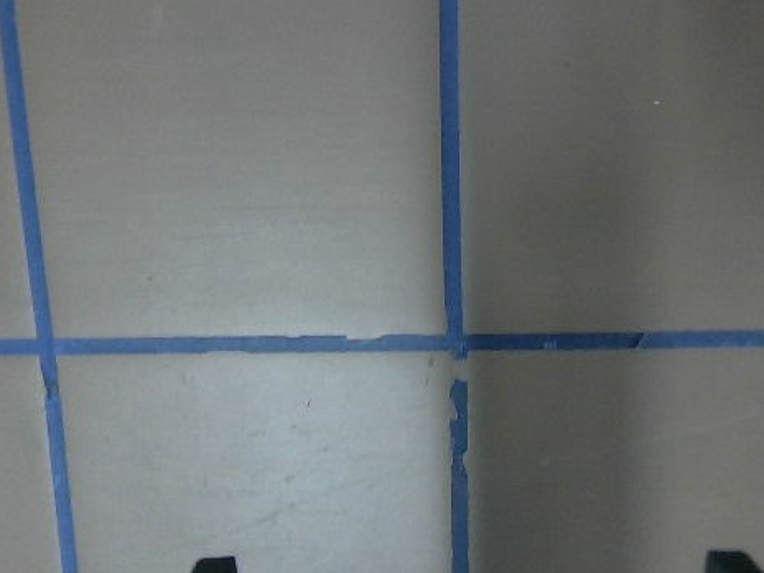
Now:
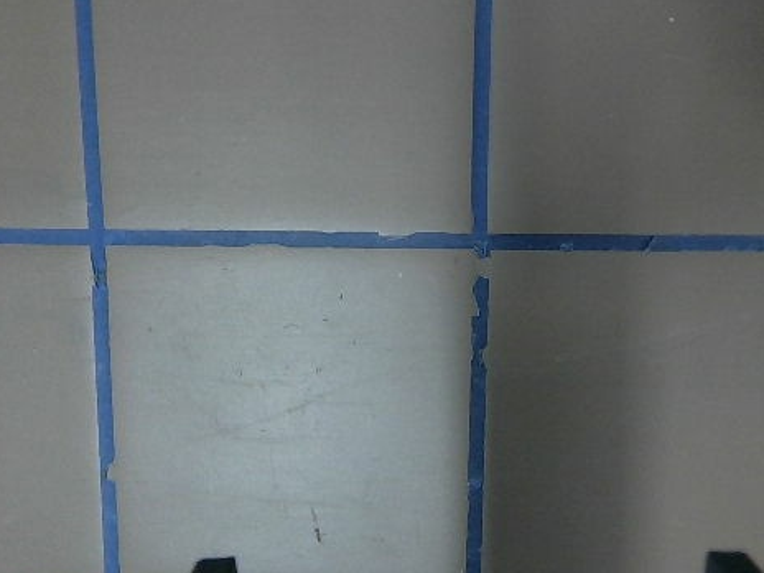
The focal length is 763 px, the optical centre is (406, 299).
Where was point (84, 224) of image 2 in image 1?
[32, 334]
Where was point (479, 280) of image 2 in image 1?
[457, 383]
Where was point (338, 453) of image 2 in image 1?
[312, 564]
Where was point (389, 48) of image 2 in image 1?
[350, 140]
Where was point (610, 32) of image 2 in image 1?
[591, 116]
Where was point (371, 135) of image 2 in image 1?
[334, 233]
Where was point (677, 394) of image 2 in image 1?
[673, 497]
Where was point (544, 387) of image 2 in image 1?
[529, 493]
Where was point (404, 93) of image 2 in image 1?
[368, 187]
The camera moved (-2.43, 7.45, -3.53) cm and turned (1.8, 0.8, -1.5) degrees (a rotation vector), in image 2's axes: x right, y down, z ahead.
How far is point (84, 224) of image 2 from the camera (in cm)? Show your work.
Same point in image 1: (32, 334)
Lens distortion: small
Corrected for the turn = (32, 334) rotated by (-1.8, -0.8, 1.5) degrees = (17, 348)
Shift in y = 348 - 224 = 124 px
Pixels from centre = 348 - 299 = 49 px
Depth = (focal length · move down - pixels from centre · move ahead) / shift = (763 · 7.45 - 49 · (-3.53)) / 124 = (5684.35 - (-172.97)) / 124 = 5857.32 / 124 = 47.2 cm
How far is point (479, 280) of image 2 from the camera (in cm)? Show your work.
Same point in image 1: (457, 383)
Lens distortion: small
Corrected for the turn = (457, 383) rotated by (-1.8, -0.8, 1.5) degrees = (444, 408)
Shift in y = 408 - 280 = 128 px
Pixels from centre = 408 - 299 = 109 px
Depth = (focal length · move down - pixels from centre · move ahead) / shift = (763 · 7.45 - 109 · (-3.53)) / 128 = (5684.35 - (-384.77)) / 128 = 6069.12 / 128 = 47.4 cm
